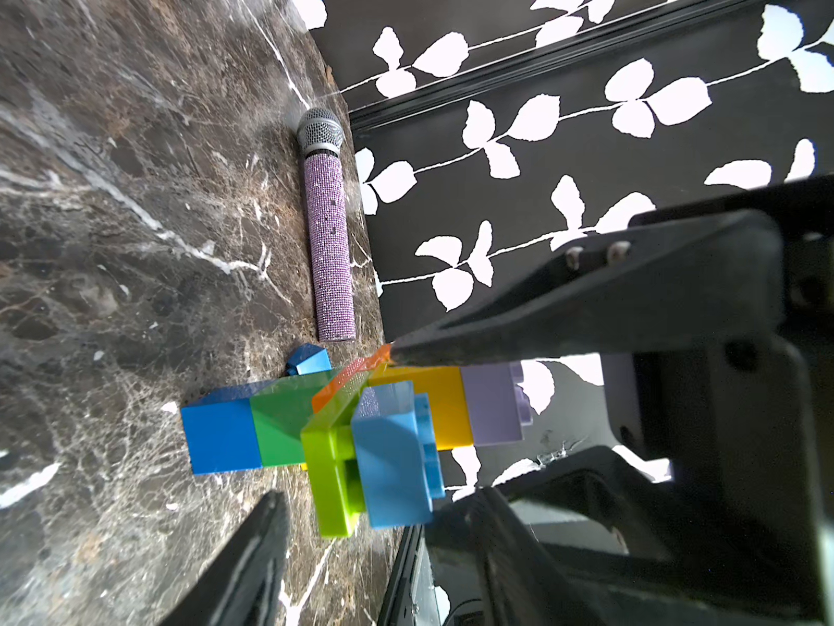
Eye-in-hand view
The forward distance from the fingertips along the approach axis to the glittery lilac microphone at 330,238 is 27.9cm.
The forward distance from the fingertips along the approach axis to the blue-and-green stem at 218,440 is 6.0cm.
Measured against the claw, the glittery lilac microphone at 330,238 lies left.
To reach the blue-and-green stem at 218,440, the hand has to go left.
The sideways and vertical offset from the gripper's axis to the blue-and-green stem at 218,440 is 7.4cm left and 4.2cm down.
